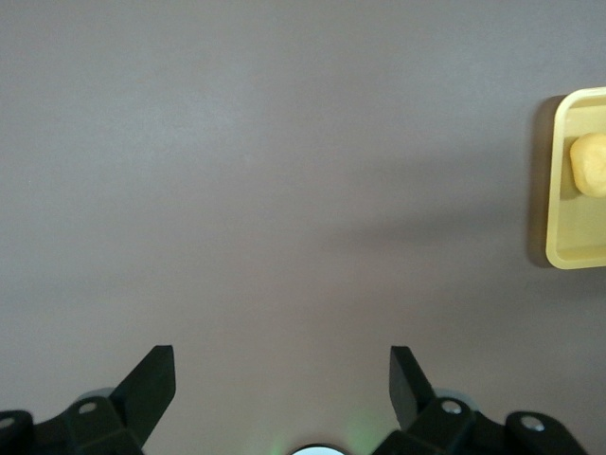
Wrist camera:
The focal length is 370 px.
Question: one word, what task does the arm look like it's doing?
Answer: Unclear

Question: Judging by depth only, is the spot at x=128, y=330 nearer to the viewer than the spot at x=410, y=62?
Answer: No.

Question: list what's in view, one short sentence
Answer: A yellow tray with a rounded yellowish object in it, two black gripper fingers, and a round bright thing at the bottom edge, all over a plain grey surface.

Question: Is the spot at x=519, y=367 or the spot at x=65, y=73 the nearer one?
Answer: The spot at x=65, y=73.

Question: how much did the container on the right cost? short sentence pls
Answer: I can't tell its price from a photo.

